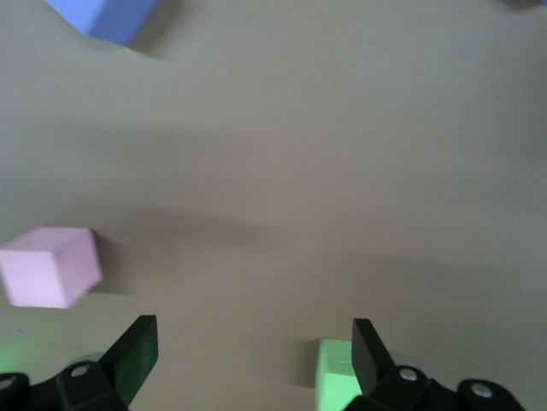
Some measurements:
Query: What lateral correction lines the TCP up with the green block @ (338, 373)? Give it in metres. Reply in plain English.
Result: To be in line with the green block @ (338, 373), the fingertips should slide 0.072 metres to the right.
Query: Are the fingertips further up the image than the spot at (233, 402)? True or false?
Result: True.
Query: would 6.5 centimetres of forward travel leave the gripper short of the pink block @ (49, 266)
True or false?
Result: True
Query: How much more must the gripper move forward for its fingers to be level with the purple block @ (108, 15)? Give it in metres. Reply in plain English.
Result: Along where the gripper points, the separation between its tips and the purple block @ (108, 15) is 0.102 metres.
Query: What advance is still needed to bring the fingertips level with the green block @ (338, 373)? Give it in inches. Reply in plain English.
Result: In the gripper's forward direction, the gap from the tips to the green block @ (338, 373) measures 5.9 inches.
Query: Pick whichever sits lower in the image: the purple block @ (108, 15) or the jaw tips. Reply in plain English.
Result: In the image, the jaw tips appear lower than the purple block @ (108, 15).
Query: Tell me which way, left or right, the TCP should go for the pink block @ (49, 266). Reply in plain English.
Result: In the photo, the pink block @ (49, 266) is found to the left of the gripper.
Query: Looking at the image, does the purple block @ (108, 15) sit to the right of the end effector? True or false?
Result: False
